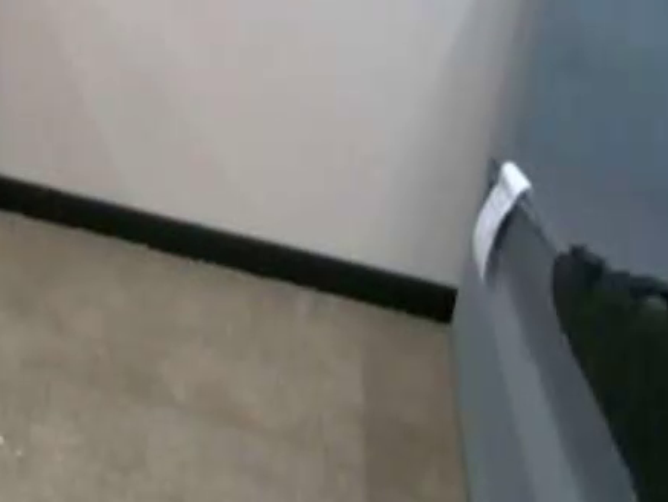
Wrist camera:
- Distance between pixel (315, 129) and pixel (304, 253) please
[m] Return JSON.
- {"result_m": 0.156}
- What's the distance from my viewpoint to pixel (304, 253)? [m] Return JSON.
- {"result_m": 1.249}
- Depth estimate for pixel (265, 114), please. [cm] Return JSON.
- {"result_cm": 119.4}
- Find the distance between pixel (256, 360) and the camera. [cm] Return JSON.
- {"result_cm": 106.2}
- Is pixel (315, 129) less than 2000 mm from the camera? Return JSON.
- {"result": true}
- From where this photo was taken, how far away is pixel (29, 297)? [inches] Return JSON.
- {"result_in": 41.3}
